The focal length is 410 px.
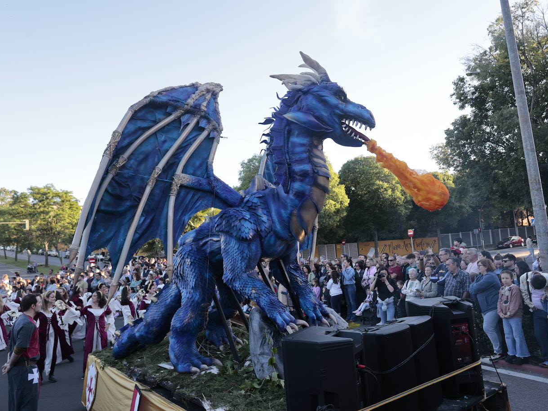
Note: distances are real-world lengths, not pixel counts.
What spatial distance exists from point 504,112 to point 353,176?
15.0 metres

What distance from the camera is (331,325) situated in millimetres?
3626

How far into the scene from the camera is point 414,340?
2.94 m

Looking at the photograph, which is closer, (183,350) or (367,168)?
(183,350)

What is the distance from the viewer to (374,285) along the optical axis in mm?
8282

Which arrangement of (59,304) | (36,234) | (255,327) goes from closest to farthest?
1. (255,327)
2. (59,304)
3. (36,234)

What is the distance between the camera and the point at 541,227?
22.3 ft

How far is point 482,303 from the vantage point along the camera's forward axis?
19.4 ft

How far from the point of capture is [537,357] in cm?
553

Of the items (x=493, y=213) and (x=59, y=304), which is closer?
(x=59, y=304)

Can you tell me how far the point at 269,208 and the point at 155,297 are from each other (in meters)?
2.28

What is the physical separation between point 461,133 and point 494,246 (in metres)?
21.7

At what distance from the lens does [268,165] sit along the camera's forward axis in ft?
15.8

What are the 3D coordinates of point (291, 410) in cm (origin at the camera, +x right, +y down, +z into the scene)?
(10, 120, 241)

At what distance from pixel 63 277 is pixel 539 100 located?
18694 millimetres

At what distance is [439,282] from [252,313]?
4.42m

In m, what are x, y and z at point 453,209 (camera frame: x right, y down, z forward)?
(13.56, 0.32, 30.56)

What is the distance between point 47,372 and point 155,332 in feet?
12.8

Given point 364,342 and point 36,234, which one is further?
point 36,234

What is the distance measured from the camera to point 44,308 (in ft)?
23.1

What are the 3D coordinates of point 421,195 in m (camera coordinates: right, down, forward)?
(1.27, -0.08, 3.50)

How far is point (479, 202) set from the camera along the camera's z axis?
25203 mm

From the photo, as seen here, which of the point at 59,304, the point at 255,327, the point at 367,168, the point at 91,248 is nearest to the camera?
the point at 255,327
